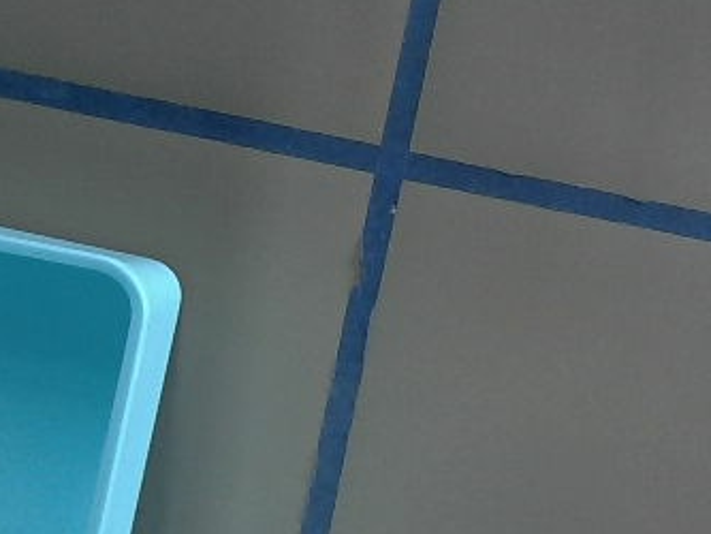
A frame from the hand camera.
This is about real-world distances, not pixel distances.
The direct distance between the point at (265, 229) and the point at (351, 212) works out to 3 centimetres.
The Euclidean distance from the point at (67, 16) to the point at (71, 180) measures 6 centimetres.
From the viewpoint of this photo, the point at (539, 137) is 35 centimetres away.
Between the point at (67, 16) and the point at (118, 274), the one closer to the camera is the point at (118, 274).
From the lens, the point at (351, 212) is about 35 centimetres away.
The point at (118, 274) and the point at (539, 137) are 17 centimetres apart.
